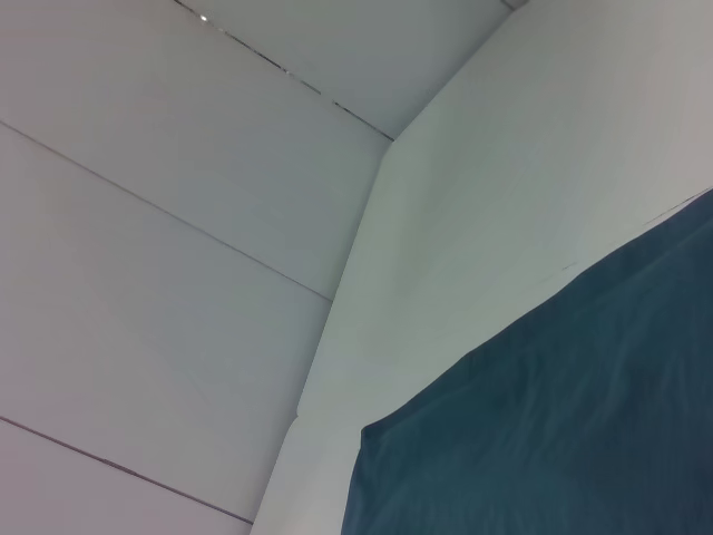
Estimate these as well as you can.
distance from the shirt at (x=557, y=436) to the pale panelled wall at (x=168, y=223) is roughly 81.7 centimetres
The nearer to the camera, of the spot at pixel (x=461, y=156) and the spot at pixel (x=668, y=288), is the spot at pixel (x=668, y=288).
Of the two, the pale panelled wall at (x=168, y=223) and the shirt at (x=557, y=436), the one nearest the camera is the shirt.
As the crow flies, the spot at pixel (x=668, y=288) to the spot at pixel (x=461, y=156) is 55.8 centimetres.
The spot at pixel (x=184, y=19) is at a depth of 124.2 centimetres.
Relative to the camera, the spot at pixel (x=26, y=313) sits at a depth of 95.1 centimetres.
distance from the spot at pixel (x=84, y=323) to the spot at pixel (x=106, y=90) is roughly 40.7 centimetres
